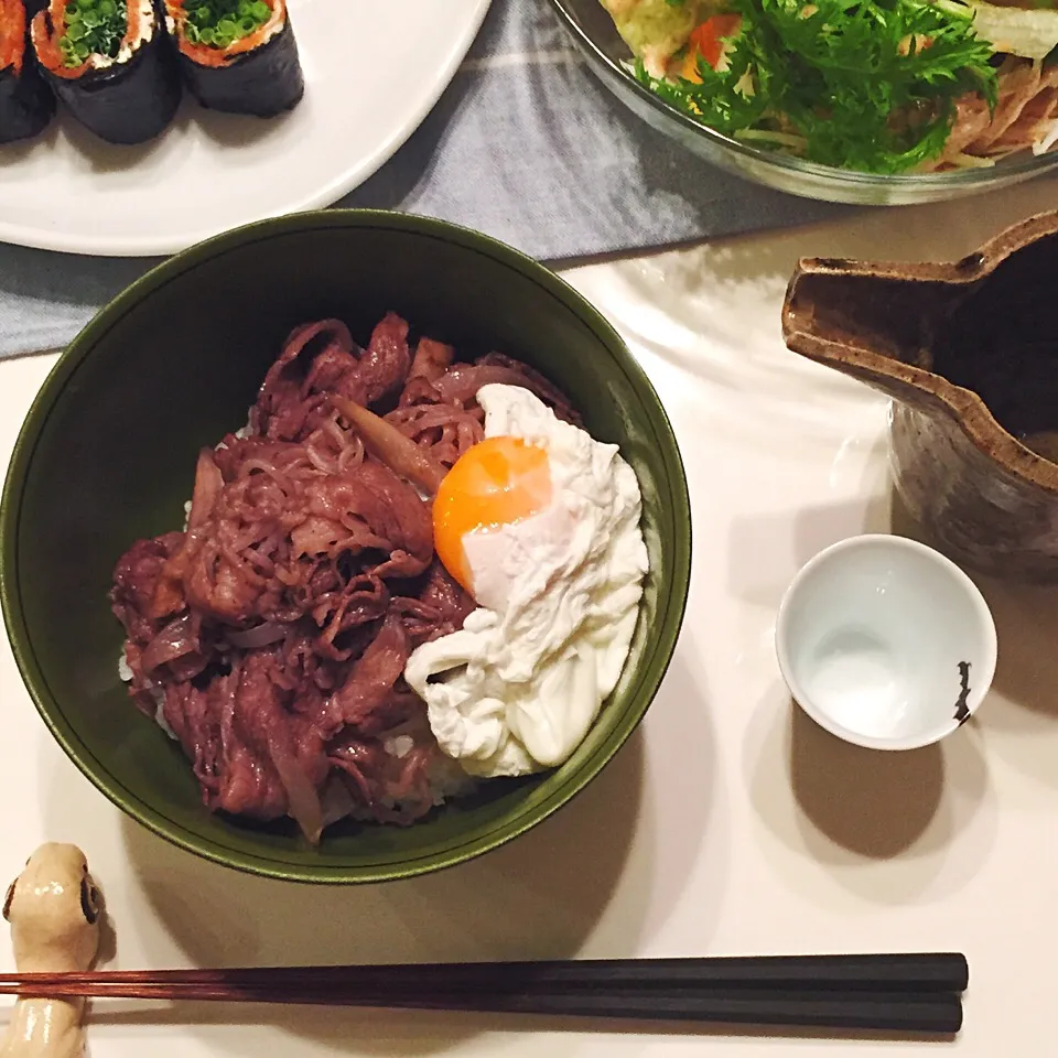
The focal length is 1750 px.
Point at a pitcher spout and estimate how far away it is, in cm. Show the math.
Location: (871, 317)
Edge pixels: (783, 309), (943, 326)
Apparent span = sqrt((943 - 783)^2 + (326 - 309)^2) = 161 px
True span ≈ 3.5 cm
Depth = focal length * true span / apparent span = 1750 * 3.5 / 161 = 38.0 cm
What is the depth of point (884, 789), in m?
0.428
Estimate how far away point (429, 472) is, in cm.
40.3
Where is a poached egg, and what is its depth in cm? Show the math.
Location: (530, 590)
Edge pixels: (507, 772), (553, 414)
Apparent span = sqrt((553 - 507)^2 + (772 - 414)^2) = 361 px
True span ≈ 8.0 cm
Depth = focal length * true span / apparent span = 1750 * 8.0 / 361 = 38.8 cm
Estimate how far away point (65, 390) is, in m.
0.383
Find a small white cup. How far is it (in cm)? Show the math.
Location: (885, 641)
Edge pixels: (792, 582), (980, 703)
Apparent span = sqrt((980 - 792)^2 + (703 - 582)^2) = 224 px
True span ≈ 5.4 cm
Depth = focal length * true span / apparent span = 1750 * 5.4 / 224 = 42.2 cm
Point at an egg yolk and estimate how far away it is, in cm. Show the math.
Location: (487, 496)
Edge pixels: (438, 557), (532, 444)
Apparent span = sqrt((532 - 438)^2 + (557 - 444)^2) = 147 px
True span ≈ 3.3 cm
Depth = focal length * true span / apparent span = 1750 * 3.3 / 147 = 39.3 cm
